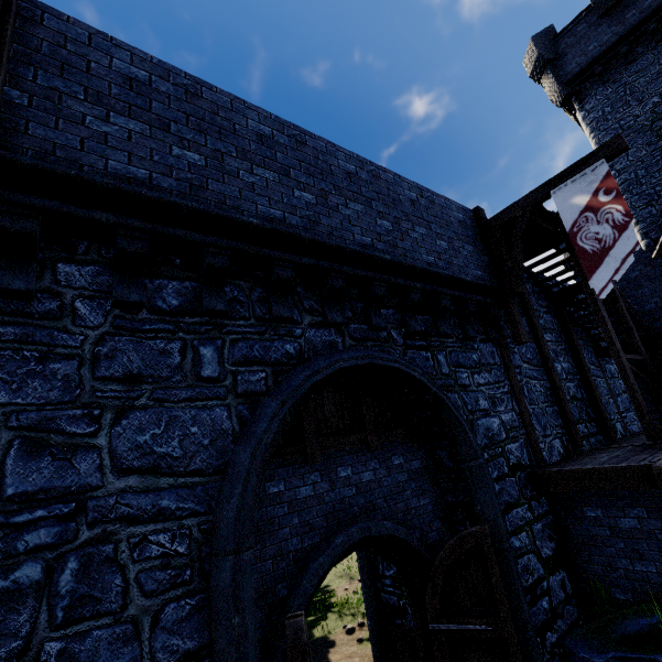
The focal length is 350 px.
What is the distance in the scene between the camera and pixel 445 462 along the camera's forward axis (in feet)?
24.1

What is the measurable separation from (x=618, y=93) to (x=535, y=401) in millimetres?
16238

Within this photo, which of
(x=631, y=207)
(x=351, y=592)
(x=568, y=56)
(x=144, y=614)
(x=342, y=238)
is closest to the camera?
(x=144, y=614)

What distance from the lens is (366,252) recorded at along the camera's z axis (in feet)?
20.8

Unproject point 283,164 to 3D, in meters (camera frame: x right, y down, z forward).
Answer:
(-0.79, -2.80, 6.02)

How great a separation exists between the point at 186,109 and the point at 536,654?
1022cm

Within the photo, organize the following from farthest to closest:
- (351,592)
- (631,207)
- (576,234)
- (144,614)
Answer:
(631,207) > (351,592) > (576,234) > (144,614)

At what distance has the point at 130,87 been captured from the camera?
15.7ft

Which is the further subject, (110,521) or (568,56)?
(568,56)

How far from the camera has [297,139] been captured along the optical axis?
649 cm

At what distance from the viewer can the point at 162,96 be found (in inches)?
199

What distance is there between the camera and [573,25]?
17232mm

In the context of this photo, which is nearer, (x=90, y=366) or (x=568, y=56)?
(x=90, y=366)

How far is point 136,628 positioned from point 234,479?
1489mm

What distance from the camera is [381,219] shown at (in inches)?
281

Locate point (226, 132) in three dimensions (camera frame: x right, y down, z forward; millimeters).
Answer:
(-1603, -3042, 5513)

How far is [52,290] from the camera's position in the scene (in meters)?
3.86

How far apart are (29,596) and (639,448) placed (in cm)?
1149

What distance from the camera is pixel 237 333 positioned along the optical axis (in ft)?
16.2

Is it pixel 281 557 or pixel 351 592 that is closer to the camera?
pixel 281 557

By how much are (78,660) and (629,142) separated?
892 inches

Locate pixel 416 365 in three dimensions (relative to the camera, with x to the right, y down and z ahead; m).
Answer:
(1.70, 0.68, 6.92)

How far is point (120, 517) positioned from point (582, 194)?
32.3 ft
